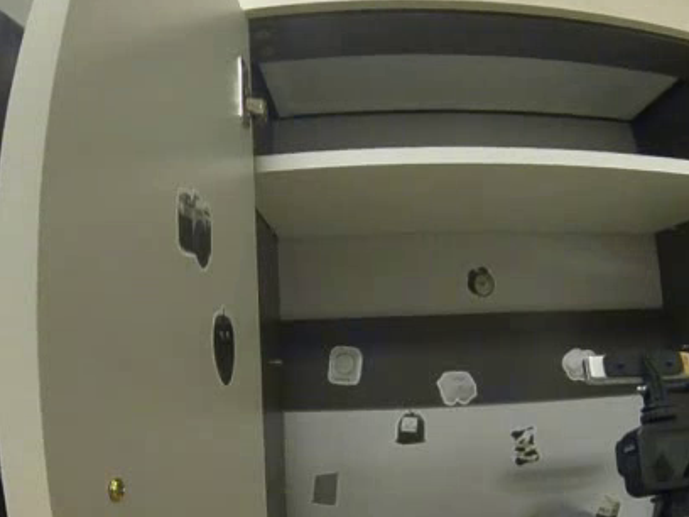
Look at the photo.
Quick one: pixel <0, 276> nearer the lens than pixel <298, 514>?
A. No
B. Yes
B
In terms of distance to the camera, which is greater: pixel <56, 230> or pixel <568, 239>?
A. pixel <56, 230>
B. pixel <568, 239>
B
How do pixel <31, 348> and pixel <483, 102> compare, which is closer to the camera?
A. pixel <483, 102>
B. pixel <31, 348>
B
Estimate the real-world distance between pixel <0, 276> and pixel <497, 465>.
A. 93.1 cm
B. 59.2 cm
B
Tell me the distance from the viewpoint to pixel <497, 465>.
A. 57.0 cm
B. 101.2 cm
A
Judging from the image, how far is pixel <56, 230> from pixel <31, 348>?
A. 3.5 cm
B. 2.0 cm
A
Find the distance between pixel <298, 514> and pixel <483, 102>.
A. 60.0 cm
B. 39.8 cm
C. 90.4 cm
A
